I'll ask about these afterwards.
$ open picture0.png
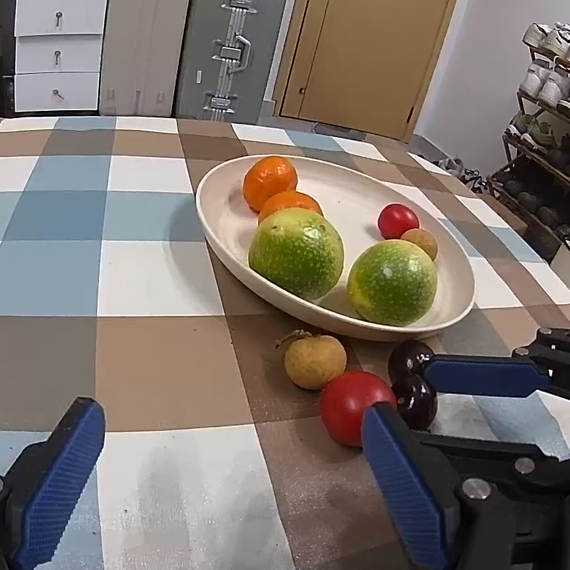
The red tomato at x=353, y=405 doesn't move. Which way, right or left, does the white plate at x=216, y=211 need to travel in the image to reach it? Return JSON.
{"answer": "right"}
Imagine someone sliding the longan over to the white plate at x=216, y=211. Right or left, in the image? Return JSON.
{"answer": "left"}
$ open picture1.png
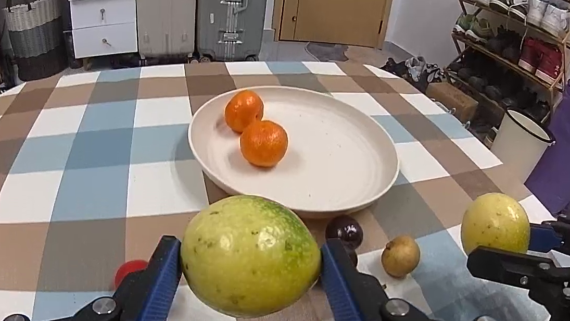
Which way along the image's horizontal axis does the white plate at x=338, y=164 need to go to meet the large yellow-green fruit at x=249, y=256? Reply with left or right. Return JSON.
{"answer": "left"}
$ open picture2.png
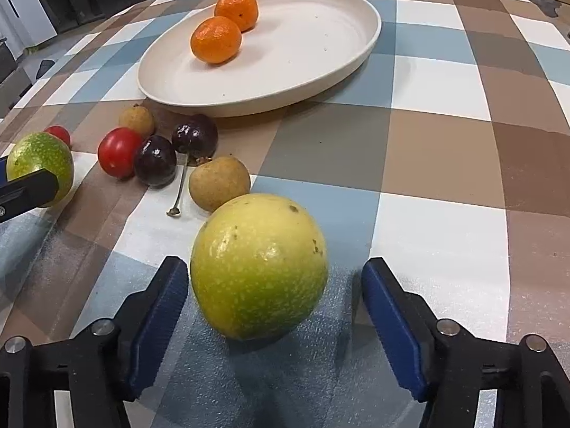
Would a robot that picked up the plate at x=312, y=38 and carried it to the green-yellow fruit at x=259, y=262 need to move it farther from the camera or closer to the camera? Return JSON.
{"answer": "closer"}
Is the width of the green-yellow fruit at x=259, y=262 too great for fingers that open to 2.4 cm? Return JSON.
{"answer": true}
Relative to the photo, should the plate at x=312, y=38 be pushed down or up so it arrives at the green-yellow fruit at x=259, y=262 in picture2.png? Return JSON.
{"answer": "down"}
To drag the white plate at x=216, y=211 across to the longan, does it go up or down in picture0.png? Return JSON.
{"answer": "down"}
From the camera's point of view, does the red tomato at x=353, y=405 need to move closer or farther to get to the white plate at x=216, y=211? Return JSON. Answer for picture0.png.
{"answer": "farther"}
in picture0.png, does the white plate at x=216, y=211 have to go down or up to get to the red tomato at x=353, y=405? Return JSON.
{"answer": "down"}
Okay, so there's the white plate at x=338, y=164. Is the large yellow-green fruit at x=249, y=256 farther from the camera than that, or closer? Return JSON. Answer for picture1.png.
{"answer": "closer"}
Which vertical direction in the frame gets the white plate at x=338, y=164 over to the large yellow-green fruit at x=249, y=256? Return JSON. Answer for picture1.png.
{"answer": "down"}
